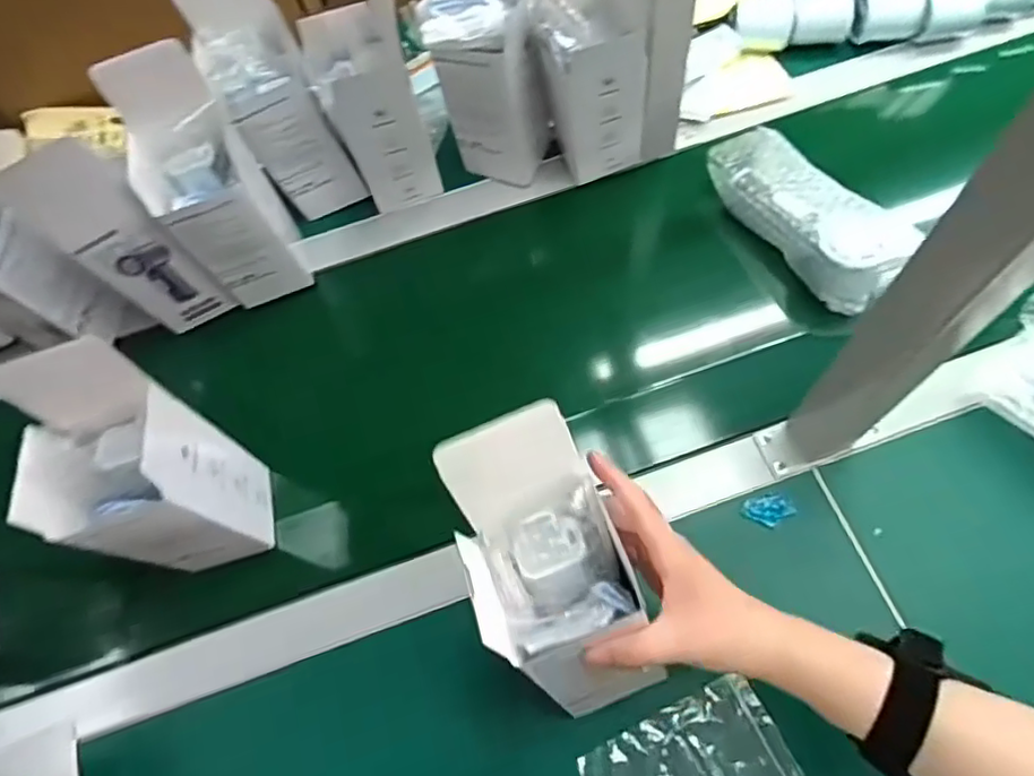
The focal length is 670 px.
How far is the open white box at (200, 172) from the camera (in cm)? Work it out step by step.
Edges: (120, 54), (275, 300)
Physical size ≈ 25.2 cm
Size in pixels = √((275 − 120)² + (300 − 54)²) = 291 px
Depth = focal length × physical size ÷ size in pixels = 670 × 25.2 ÷ 291 = 58.0 cm
